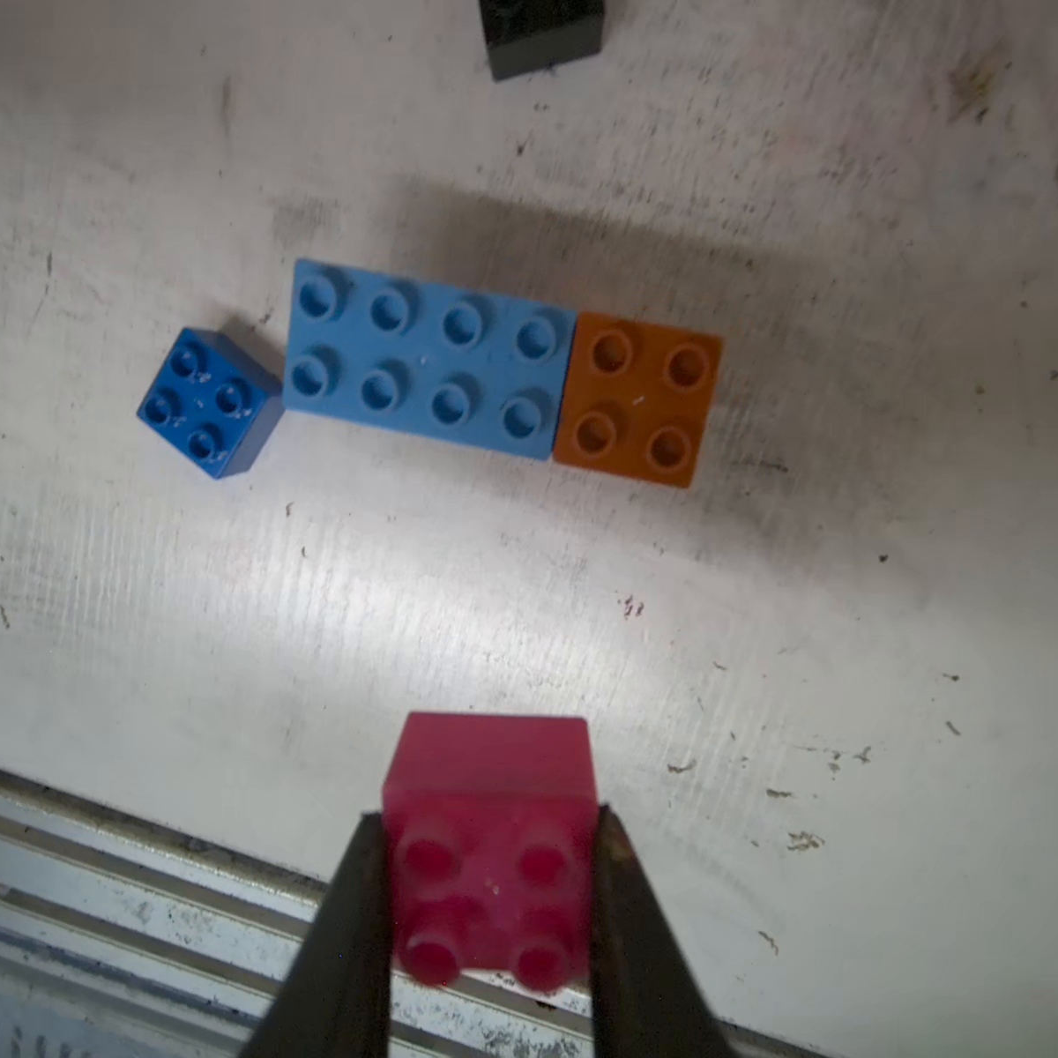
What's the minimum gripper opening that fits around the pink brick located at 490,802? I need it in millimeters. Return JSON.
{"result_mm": 30}
